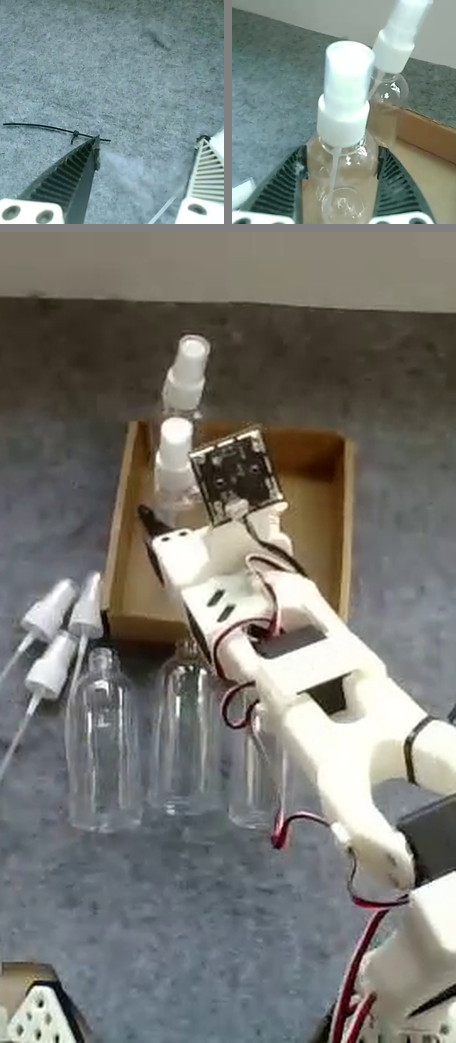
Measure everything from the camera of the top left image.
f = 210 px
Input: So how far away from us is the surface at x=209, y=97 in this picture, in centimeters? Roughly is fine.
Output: I'd say 21cm.
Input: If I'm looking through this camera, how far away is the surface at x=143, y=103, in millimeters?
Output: It's roughly 214mm from the lens.
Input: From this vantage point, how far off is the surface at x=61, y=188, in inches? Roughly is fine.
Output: Estimated at 4in.
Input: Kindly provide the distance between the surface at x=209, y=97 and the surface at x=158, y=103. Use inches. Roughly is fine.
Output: Around 2in.
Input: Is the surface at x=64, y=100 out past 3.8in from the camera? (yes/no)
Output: yes
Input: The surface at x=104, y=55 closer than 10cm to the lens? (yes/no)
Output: no
